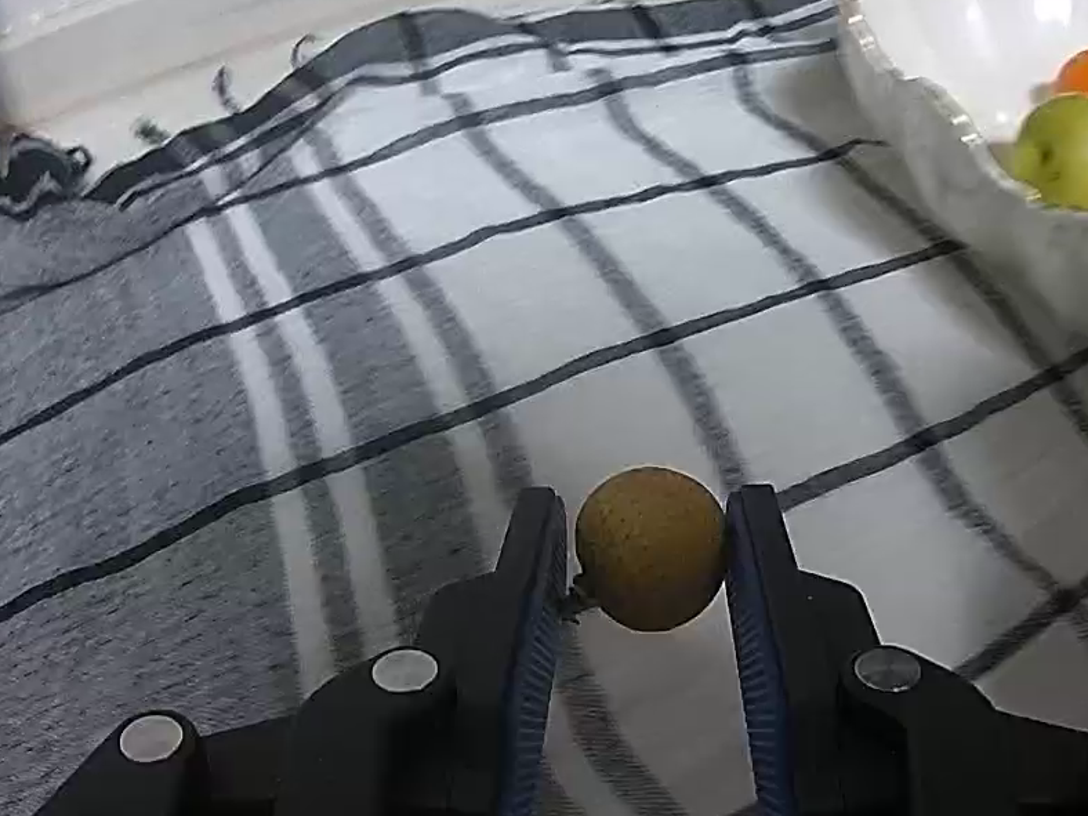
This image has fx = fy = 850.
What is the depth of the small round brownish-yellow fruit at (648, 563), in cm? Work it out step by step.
Real size: about 2.3 cm
Edge pixels: (648, 467), (648, 630)
Size in pixels = 630 - 467 = 163 px
Depth = focal length * real size / size in pixels = 850 * 2.3 / 163 = 12.0 cm
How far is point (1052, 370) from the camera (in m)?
0.241
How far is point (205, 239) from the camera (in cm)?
26.4
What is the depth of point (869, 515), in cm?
20.4
